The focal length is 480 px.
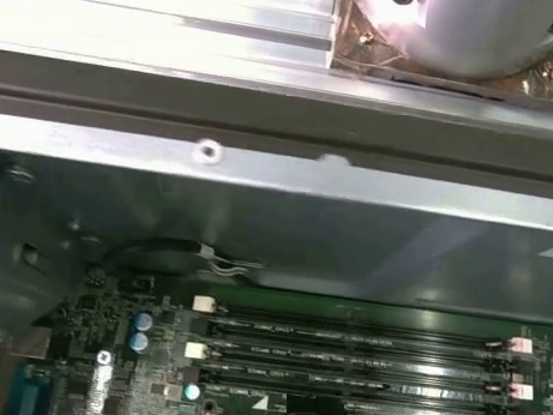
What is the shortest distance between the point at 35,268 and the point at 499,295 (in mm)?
173

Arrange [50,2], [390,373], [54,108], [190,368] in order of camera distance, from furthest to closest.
1. [50,2]
2. [390,373]
3. [190,368]
4. [54,108]

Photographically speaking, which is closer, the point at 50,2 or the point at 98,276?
the point at 98,276

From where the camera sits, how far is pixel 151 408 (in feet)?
0.685

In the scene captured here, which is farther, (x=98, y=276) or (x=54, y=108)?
(x=98, y=276)

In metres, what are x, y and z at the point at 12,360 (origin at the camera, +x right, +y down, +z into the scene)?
(-0.111, 0.064, 0.196)

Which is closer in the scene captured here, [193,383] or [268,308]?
[193,383]

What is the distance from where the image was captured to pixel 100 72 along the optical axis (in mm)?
90

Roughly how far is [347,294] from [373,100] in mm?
134

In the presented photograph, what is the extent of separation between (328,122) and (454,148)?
0.081 feet

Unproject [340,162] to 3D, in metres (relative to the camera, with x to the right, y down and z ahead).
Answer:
(0.012, -0.008, 0.089)

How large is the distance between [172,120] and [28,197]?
6.8cm

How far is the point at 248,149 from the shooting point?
0.291ft

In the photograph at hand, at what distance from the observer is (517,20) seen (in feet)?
0.868

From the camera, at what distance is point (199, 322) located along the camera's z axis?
0.205m

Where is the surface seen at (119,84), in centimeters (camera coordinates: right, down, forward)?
(-2.9, -2.3, 8.9)

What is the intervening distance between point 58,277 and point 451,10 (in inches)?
9.54

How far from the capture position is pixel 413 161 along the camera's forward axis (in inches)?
3.55

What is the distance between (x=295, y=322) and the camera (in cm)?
22.5

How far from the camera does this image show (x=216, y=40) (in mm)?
298

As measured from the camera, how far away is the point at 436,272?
0.170 metres

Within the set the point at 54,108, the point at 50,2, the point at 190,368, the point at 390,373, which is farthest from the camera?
the point at 50,2

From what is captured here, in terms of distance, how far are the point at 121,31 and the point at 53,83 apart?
0.224 m
